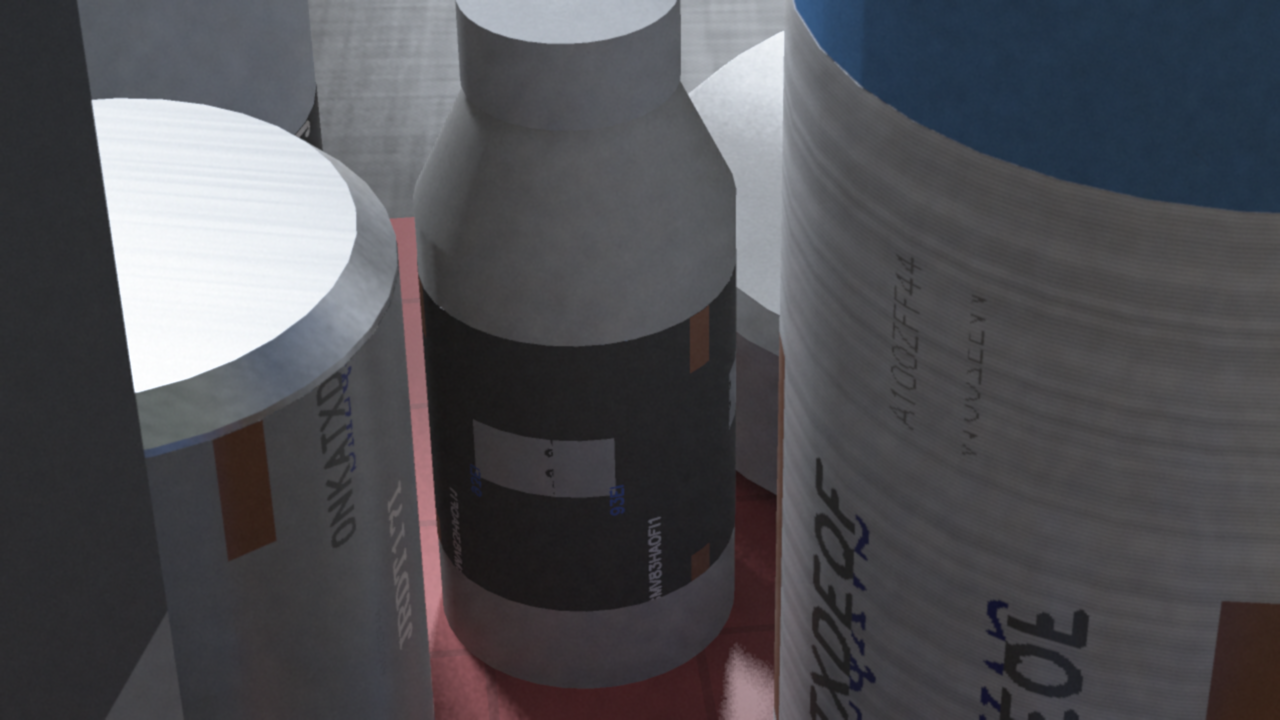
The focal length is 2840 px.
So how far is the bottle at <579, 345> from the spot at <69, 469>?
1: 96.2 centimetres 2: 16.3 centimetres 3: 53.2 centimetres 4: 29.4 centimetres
2: 16.3 centimetres
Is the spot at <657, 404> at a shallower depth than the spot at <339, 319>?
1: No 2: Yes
1: No
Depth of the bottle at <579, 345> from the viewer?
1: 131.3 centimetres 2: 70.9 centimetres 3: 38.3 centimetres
3: 38.3 centimetres
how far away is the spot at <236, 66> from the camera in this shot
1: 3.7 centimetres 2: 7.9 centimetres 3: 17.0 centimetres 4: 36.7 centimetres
4: 36.7 centimetres
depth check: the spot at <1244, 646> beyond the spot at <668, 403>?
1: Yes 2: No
2: No
